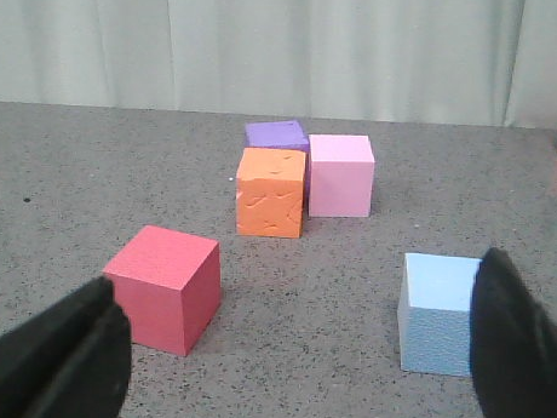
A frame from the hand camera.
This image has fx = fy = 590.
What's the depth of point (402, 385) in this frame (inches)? about 16.0 in
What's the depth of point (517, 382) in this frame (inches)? about 3.6 in
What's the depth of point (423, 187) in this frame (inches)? about 25.1 in
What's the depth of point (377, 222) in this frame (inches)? about 22.8 in
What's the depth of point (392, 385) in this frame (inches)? about 16.0 in
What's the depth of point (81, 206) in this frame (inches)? about 23.7 in
